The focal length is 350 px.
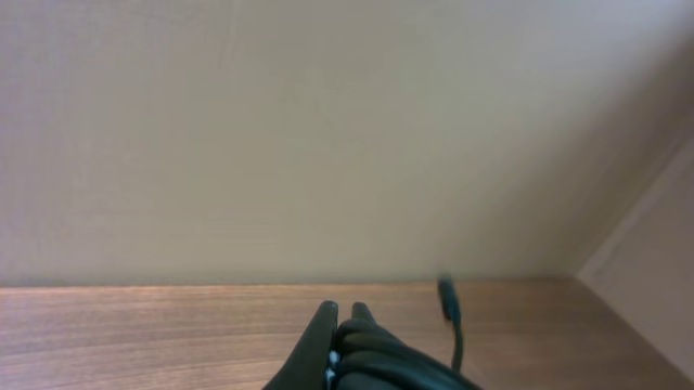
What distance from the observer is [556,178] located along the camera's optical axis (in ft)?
2.148

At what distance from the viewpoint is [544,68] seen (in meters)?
0.519

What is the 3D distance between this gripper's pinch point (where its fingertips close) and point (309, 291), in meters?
0.519

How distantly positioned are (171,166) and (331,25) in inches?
10.43

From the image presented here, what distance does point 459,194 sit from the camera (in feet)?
2.005

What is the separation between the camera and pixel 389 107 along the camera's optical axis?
1.598 feet

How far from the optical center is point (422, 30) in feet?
1.446

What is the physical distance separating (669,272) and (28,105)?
1063 mm

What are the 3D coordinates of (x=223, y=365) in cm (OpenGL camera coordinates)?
(-15.9, -21.8, -44.7)

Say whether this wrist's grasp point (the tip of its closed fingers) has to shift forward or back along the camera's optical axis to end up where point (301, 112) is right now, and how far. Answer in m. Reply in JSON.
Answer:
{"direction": "forward", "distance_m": 0.362}

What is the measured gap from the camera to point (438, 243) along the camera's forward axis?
2.185 feet

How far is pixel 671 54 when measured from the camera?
570 millimetres

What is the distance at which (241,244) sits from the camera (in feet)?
1.789

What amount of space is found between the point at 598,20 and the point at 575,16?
0.042m

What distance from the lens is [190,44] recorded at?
380 millimetres

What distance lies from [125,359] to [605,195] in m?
0.883

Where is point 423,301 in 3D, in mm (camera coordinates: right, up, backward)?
(140, -195, -647)

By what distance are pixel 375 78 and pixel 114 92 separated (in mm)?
306

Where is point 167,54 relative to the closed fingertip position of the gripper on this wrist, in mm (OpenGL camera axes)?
(-195, 187, -284)

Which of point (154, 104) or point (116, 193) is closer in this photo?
point (154, 104)

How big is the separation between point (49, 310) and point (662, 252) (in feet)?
3.470

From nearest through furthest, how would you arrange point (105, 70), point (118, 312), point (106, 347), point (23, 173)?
point (105, 70), point (23, 173), point (106, 347), point (118, 312)

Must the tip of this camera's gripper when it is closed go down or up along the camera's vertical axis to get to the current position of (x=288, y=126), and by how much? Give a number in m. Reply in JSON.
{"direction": "up", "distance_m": 0.126}

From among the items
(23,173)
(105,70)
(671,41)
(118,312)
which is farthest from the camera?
(671,41)

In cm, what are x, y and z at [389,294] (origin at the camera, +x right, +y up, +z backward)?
(7.7, -17.9, -64.0)

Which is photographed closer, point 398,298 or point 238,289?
point 238,289
